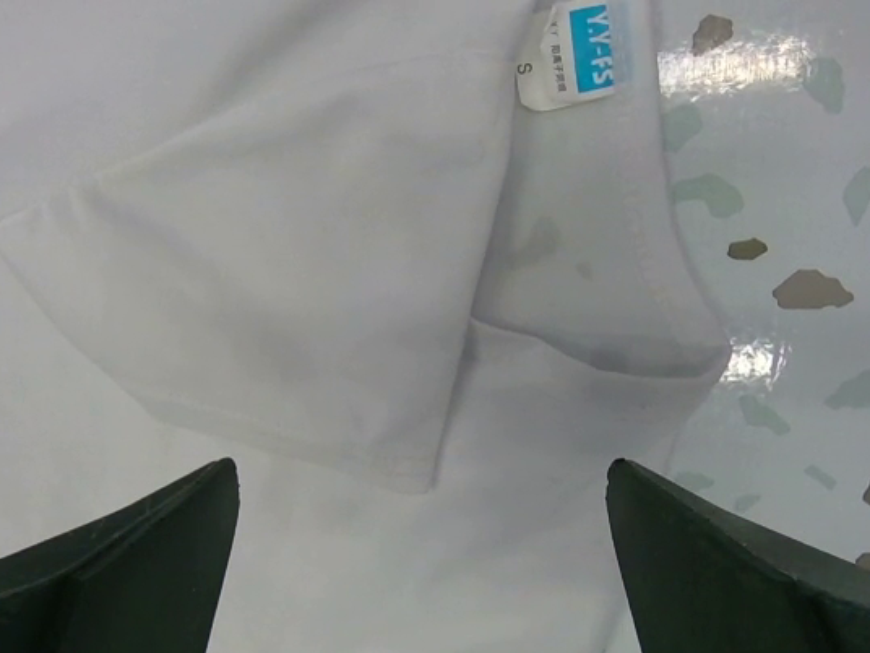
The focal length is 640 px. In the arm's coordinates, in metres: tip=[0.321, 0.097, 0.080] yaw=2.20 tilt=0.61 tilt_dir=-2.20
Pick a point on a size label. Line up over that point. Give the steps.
Size label: at (567, 65)
Spot straight below the gripper: (467, 392)
Gap right in the picture ≈ 0.027 m
Gap up in the picture ≈ 0.098 m
Picture right, in the arm's axes = (cos(yaw), sin(yaw)) = (cos(2.20), sin(2.20)) = (-0.589, 0.808)
Picture up, in the arm's axes = (-sin(yaw), cos(yaw)) = (-0.808, -0.589)
Move = gap right × picture right + gap up × picture up = 0.027 × (-0.589, 0.808) + 0.098 × (-0.808, -0.589) = (-0.095, -0.036) m
Target = tip + move = (0.321, 0.097) + (-0.095, -0.036) = (0.226, 0.061) m
Length of the move = √((-0.095)² + (-0.036)²) = 0.102 m
Lined up before moving (within 0.02 m)? 0.102 ≥ 0.02, so no
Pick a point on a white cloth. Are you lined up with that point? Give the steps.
White cloth: at (242, 195)
Spot straight below the gripper: (467, 392)
Gap right in the picture ≈ -0.075 m
Gap up in the picture ≈ 0.064 m
Picture right, in the arm's axes = (cos(yaw), sin(yaw)) = (cos(2.20), sin(2.20)) = (-0.589, 0.808)
Picture up, in the arm's axes = (-sin(yaw), cos(yaw)) = (-0.808, -0.589)
Move = gap right × picture right + gap up × picture up = -0.075 × (-0.589, 0.808) + 0.064 × (-0.808, -0.589) = (-0.008, -0.098) m
Target = tip + move = (0.321, 0.097) + (-0.008, -0.098) = (0.313, -0.001) m
Length of the move = √((-0.008)² + (-0.098)²) = 0.098 m
Lined up (within 0.02 m)? 0.098 ≥ 0.02, so no
